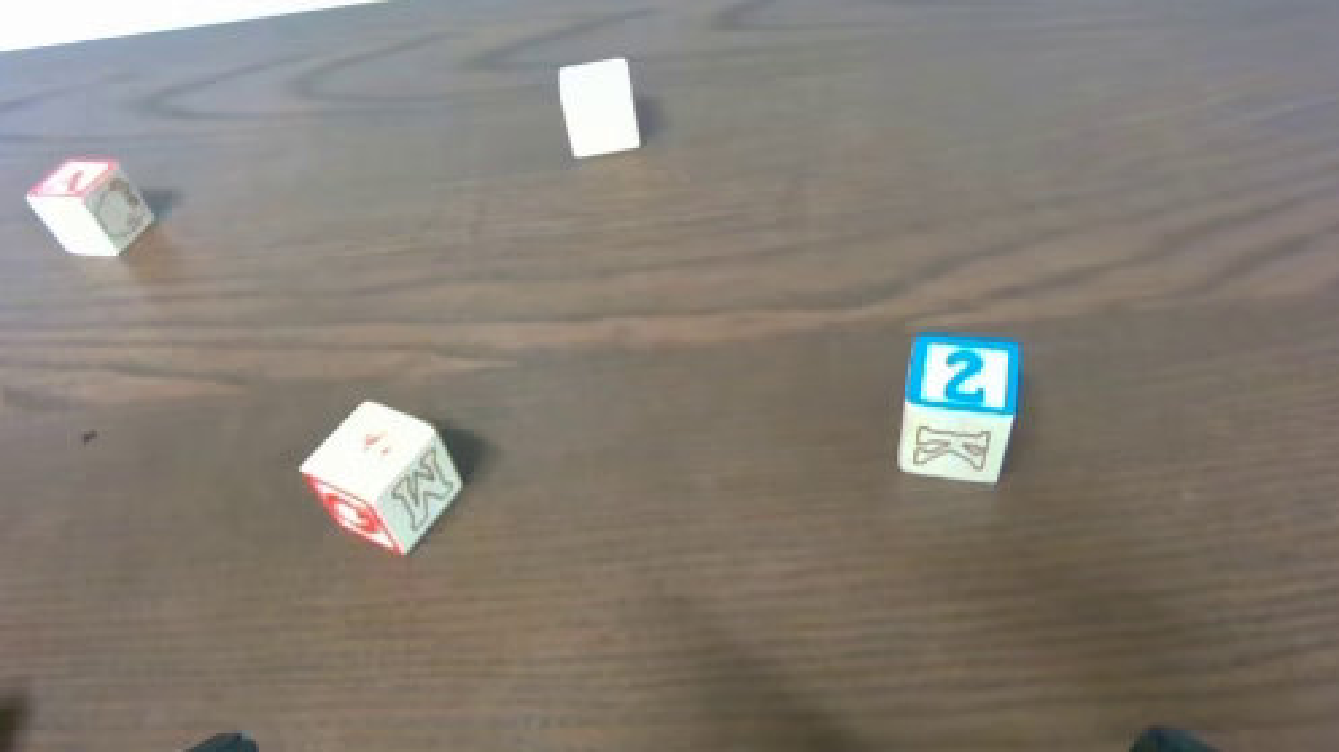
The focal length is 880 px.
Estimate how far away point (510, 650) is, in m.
0.243
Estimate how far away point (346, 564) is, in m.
0.269
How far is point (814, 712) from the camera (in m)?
0.222
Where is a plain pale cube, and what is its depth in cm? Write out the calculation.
Pixel: (596, 95)
Edges: (566, 113), (635, 102)
Apparent size = √((635 − 566)² + (113 − 102)²) = 70 px
Physical size ≈ 3.1 cm
Distance from the camera = focal length × physical size ÷ apparent size = 880 × 3.1 ÷ 70 = 39.0 cm
